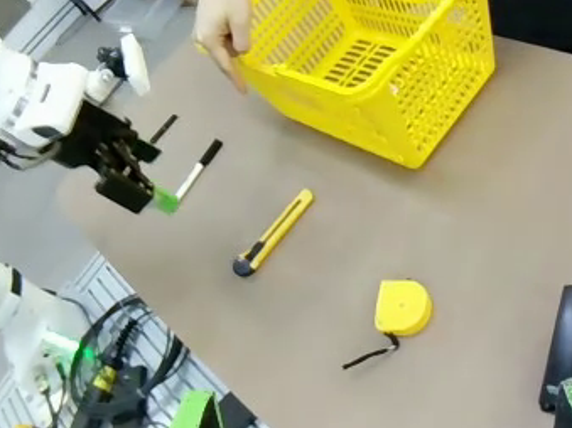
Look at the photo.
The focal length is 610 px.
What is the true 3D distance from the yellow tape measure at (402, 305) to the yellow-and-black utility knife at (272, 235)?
Best guess: 9.1 in.
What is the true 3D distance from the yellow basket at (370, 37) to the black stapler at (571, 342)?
Best guess: 23.5 in.
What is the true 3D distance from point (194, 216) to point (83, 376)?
Best guess: 15.3 in.
